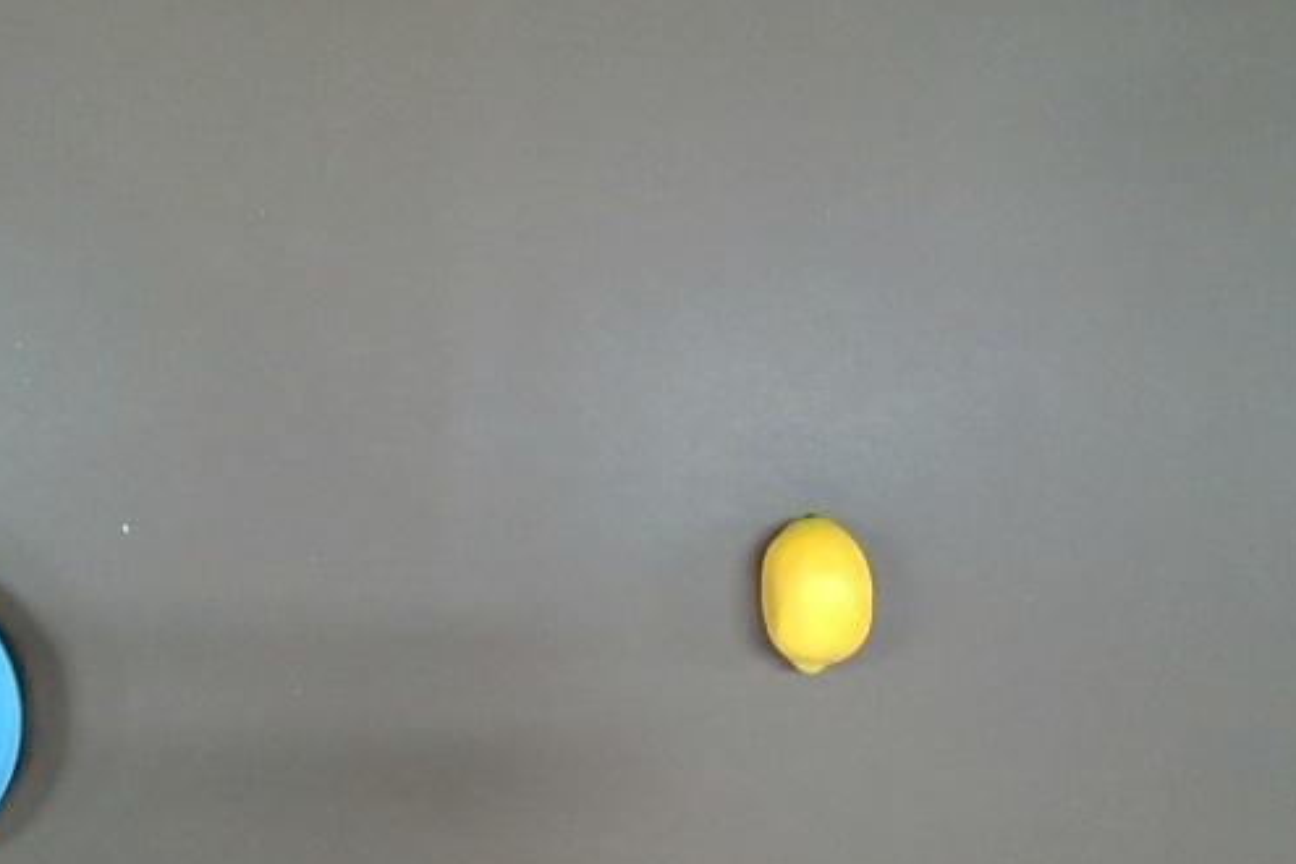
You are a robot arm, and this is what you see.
**Question:** Give the depth of the lemon relative to the camera.
**Answer:** Approx. 56.2 centimetres

**Question:** Check the length of the lemon.
**Answer:** Approx. 8.8 centimetres

**Question:** I'm wondering whether the lemon is less wide than 10 centimetres.
**Answer:** Yes

